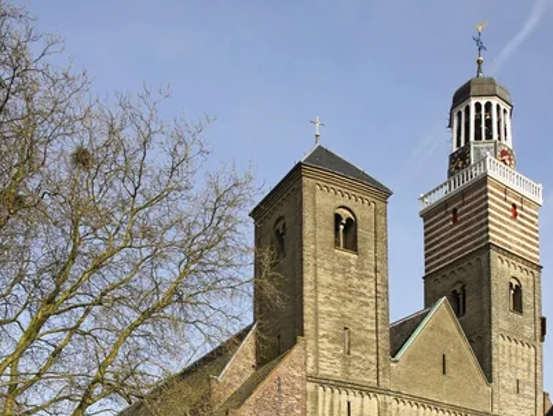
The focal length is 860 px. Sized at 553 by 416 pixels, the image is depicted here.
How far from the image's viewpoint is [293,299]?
2955cm

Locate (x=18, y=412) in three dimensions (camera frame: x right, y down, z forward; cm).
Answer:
(-453, 359, 1496)

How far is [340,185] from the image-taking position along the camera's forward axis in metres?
31.0

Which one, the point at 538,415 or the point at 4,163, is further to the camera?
the point at 538,415

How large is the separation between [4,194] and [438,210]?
27.6 m

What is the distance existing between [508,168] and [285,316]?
14.2 meters

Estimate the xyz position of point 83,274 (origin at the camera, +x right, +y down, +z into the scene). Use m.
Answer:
(-3.67, 1.27, 16.27)

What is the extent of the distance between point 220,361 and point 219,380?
2296 millimetres

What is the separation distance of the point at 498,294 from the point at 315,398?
11.0 m

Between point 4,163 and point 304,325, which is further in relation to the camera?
point 304,325

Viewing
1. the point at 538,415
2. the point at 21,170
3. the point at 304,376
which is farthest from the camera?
the point at 538,415

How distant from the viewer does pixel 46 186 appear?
15842mm

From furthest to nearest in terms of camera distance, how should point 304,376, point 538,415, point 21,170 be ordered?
point 538,415, point 304,376, point 21,170

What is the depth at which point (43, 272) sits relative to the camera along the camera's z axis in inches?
634

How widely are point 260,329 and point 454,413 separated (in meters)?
7.71

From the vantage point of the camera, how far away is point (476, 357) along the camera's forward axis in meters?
34.0

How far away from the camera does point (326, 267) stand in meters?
29.7

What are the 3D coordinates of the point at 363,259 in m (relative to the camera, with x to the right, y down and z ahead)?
(3.14, 1.86, 30.68)

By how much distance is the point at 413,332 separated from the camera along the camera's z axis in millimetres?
31183

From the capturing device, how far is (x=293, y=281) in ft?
98.0

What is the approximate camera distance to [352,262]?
30390 millimetres

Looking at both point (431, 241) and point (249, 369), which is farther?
point (431, 241)

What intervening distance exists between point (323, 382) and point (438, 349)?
215 inches
